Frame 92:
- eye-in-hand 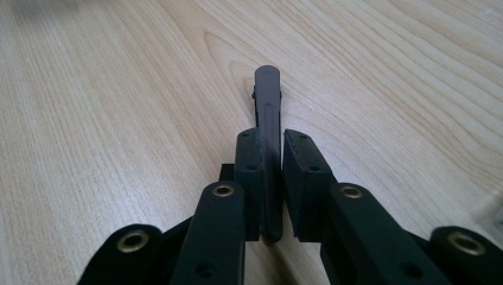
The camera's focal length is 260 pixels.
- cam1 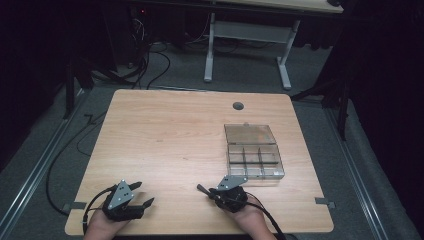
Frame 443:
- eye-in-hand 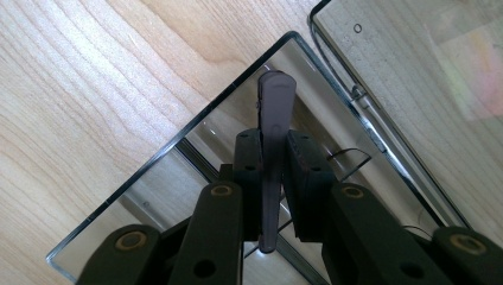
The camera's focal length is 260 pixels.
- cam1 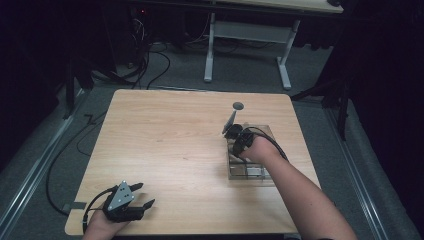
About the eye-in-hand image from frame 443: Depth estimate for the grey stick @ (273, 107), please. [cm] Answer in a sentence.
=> From where the picture was taken, the grey stick @ (273, 107) is about 9.0 cm away.
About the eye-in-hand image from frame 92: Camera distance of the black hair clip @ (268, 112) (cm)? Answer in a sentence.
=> From where the picture was taken, the black hair clip @ (268, 112) is about 9.9 cm away.
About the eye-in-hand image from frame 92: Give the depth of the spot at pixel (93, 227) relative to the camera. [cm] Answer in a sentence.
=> The camera sees the spot at pixel (93, 227) at a depth of 10.3 cm.
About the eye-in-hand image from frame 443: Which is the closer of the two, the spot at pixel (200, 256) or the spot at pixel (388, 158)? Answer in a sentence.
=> Checking the spot at pixel (200, 256) against the spot at pixel (388, 158), the one with less depth is the spot at pixel (200, 256).
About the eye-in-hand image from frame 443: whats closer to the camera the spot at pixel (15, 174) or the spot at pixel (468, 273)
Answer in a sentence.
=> When the spot at pixel (15, 174) and the spot at pixel (468, 273) are compared by distance to the camera, the closer is the spot at pixel (468, 273).
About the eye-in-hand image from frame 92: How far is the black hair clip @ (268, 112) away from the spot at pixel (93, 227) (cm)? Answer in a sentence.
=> The 3D distance between the black hair clip @ (268, 112) and the spot at pixel (93, 227) comes to 8.4 cm.
